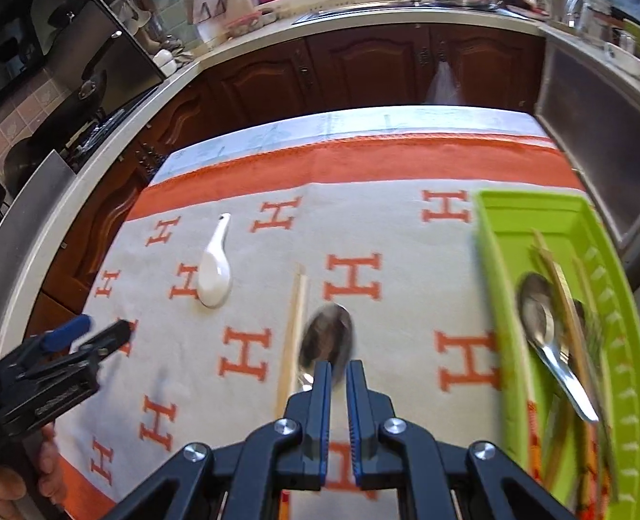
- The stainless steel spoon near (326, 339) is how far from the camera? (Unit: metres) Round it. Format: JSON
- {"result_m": 0.19}
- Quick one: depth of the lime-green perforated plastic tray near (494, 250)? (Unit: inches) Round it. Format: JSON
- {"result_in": 7}
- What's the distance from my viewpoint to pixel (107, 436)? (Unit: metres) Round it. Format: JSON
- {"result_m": 0.21}
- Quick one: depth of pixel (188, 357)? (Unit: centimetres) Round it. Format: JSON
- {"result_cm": 24}
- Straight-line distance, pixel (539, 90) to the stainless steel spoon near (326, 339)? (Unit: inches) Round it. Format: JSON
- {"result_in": 42}
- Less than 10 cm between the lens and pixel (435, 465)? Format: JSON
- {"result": true}
